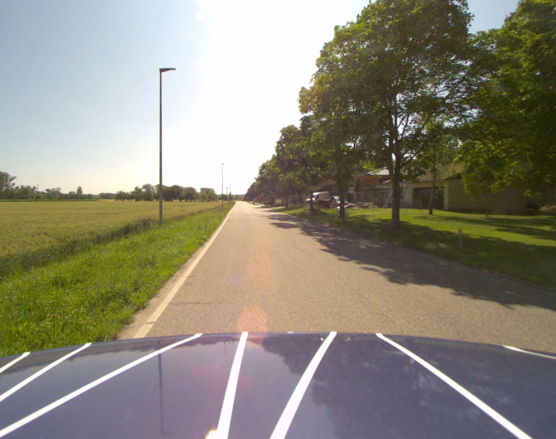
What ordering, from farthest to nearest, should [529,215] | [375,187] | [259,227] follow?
[375,187], [529,215], [259,227]

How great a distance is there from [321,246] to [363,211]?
20714 mm

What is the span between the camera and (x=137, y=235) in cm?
1087

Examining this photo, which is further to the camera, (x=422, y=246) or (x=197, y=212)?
(x=197, y=212)

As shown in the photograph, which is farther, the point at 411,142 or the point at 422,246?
the point at 411,142

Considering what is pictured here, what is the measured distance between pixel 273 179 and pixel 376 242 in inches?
1179

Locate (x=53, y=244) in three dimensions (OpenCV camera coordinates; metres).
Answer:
(-6.25, 0.70, 6.56)

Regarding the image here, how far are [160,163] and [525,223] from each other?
867 inches

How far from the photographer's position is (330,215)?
25.7 meters

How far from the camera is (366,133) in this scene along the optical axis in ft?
33.6

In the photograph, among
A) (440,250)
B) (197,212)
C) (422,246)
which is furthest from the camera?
(197,212)

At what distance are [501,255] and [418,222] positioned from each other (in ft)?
32.1

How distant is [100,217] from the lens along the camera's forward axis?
56.3 feet

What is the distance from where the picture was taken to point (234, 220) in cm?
2008

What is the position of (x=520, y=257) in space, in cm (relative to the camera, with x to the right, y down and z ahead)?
(678, 103, 850)

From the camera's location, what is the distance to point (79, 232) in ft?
27.9

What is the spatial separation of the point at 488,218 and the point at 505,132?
14.4 m

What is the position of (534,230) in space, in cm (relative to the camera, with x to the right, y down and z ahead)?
(1285, 47, 1521)

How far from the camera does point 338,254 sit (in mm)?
8379

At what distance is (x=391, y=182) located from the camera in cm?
1361

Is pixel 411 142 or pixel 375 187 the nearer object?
pixel 411 142

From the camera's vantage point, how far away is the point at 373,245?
10.5m

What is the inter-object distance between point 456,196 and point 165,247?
30.3 meters
